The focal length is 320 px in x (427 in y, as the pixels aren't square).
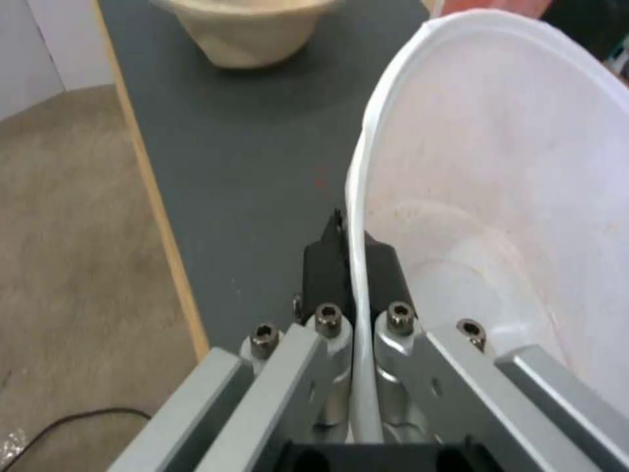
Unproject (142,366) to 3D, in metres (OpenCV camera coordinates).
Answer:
(-0.482, 0.277, 0.888)

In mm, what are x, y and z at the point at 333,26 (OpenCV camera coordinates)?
(24, -197, 400)

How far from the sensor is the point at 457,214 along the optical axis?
21.3cm

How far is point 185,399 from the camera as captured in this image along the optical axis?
0.229 ft

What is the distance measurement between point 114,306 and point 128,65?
0.790m

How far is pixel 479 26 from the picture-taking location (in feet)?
0.536

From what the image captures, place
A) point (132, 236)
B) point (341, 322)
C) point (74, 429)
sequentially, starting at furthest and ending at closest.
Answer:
point (132, 236) > point (74, 429) > point (341, 322)

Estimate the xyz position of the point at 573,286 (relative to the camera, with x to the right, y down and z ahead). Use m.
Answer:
(0.160, 0.024, 0.195)

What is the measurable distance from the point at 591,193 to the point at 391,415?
0.175 m

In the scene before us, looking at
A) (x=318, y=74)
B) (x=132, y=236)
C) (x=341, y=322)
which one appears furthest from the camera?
(x=132, y=236)

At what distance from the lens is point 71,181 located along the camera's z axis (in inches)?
41.86

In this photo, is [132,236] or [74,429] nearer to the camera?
[74,429]

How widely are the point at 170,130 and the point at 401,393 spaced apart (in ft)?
0.922

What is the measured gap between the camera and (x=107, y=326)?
910 mm

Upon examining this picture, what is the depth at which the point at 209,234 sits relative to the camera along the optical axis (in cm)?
26.1

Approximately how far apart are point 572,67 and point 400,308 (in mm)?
158

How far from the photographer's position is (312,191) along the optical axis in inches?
11.71

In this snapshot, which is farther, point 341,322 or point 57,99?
point 57,99

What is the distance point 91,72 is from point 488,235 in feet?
4.820

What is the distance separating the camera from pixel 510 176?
20.3cm

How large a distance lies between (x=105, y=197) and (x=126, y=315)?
1.105 ft

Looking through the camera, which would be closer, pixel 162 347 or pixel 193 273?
pixel 193 273

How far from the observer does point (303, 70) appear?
0.358 metres
